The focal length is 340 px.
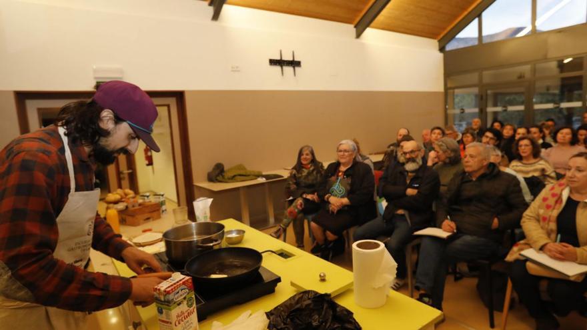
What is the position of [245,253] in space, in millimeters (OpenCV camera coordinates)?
(-188, 345, 1335)

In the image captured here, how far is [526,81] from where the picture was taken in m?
6.36

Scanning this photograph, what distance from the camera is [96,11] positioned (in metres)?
3.64

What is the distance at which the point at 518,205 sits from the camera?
2361 millimetres

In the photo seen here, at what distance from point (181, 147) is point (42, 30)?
6.02 feet

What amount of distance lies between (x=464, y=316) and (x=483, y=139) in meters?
2.71

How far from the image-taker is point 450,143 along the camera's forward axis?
10.0 ft

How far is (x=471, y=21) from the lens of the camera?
679 cm

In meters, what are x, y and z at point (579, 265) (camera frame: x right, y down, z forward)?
(1.56, 0.55, 1.88)

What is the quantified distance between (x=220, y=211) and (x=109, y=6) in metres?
2.73

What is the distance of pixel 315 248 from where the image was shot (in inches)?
134

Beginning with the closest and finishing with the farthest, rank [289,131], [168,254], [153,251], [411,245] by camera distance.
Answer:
[168,254], [153,251], [411,245], [289,131]

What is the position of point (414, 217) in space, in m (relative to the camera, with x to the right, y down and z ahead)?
(0.98, 0.43, 2.78)

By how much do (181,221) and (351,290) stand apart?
119 centimetres

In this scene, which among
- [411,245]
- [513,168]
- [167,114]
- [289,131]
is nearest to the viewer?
[411,245]

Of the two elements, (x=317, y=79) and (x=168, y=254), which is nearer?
(x=168, y=254)

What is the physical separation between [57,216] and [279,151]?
4157mm

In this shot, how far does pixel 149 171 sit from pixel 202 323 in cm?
483

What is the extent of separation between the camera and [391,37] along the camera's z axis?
21.1ft

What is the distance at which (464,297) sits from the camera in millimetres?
2664

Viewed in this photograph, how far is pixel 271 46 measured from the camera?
491 centimetres

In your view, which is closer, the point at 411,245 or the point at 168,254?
the point at 168,254
